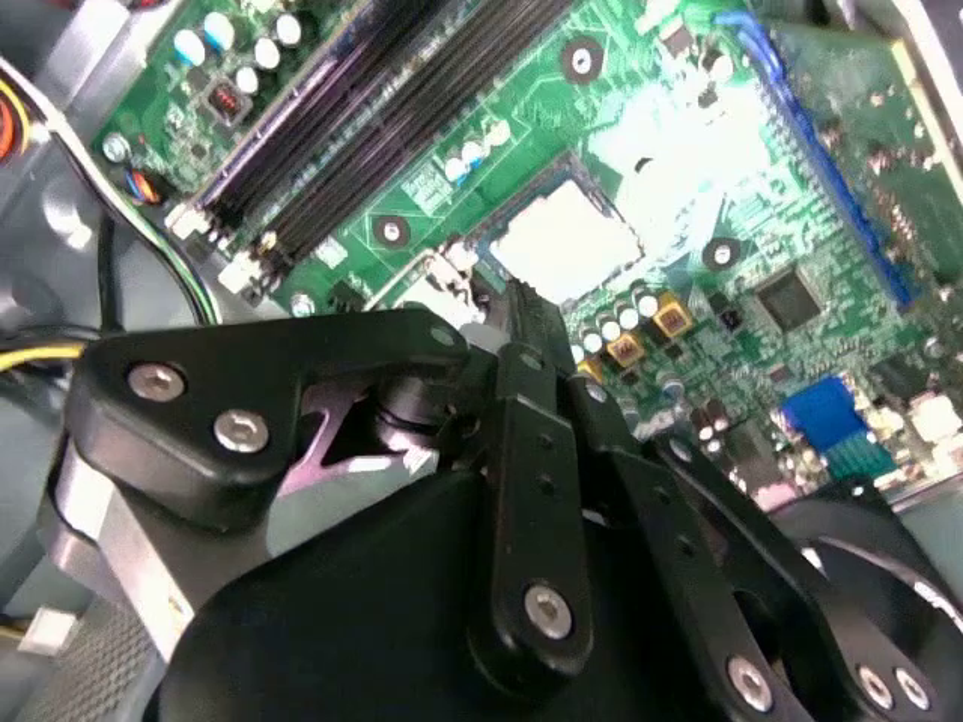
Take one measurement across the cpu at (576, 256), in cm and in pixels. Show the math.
Physical size ≈ 3.5 cm
Opposite edges: (527, 207), (603, 283)
Size in pixels = √((603 - 527)² + (283 - 207)²) = 107 px
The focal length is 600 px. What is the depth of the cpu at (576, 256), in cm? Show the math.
Depth = focal length × physical size / size in pixels = 600 × 3.5 / 107 = 19.6 cm
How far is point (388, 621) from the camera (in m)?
0.063
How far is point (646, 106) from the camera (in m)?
0.167
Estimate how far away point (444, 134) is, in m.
0.173
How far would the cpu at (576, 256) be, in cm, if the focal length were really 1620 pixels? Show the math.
Depth = focal length × physical size / size in pixels = 1620 × 3.5 / 107 = 53.0 cm
